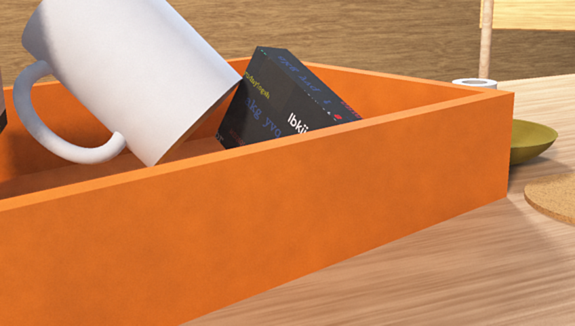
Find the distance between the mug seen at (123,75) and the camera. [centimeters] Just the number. 35.9
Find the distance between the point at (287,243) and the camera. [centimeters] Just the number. 31.9
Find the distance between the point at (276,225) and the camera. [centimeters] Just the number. 31.2
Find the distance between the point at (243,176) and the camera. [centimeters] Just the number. 29.3
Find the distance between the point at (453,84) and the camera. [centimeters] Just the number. 44.9
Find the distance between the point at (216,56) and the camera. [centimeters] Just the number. 39.0
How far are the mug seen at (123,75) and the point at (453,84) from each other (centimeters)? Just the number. 23.5
